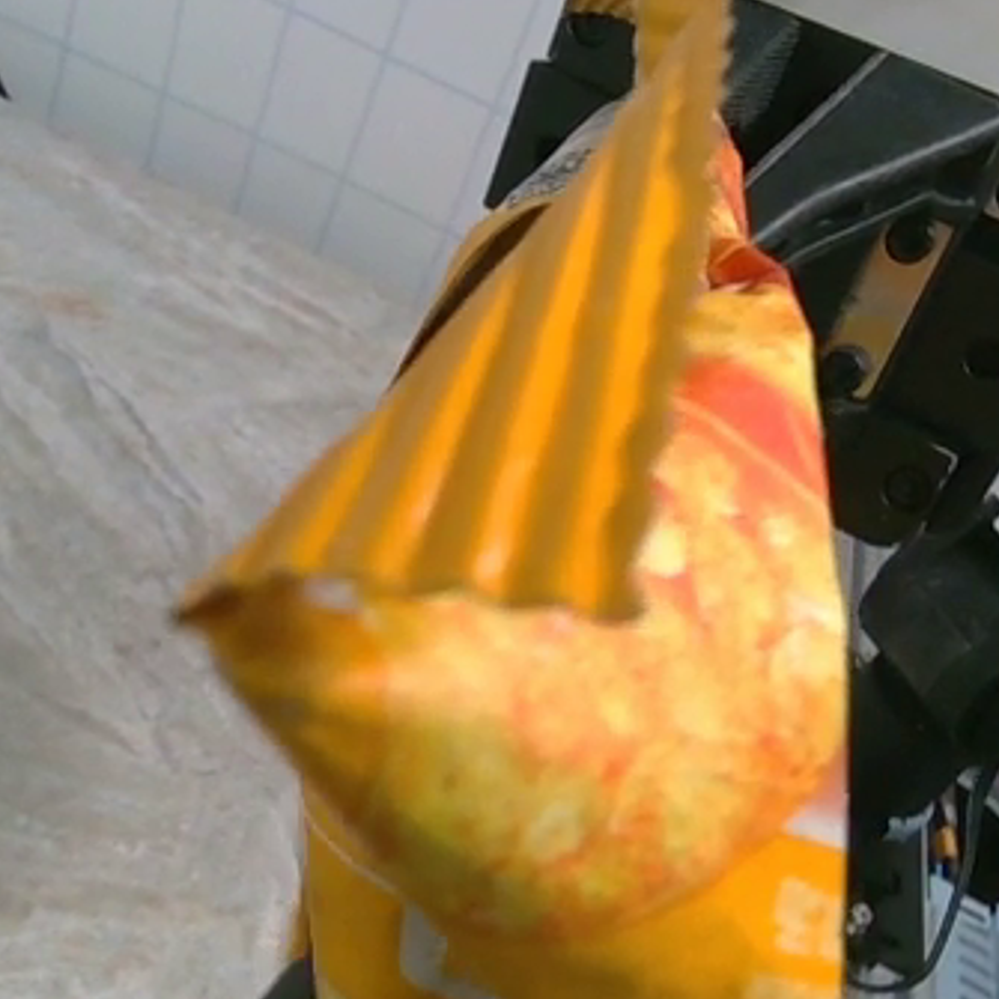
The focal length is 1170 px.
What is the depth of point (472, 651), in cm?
5.4
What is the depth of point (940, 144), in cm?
15.1
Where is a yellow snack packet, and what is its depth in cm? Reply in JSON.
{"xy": [535, 633], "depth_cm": 5.5}
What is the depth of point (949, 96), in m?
0.16
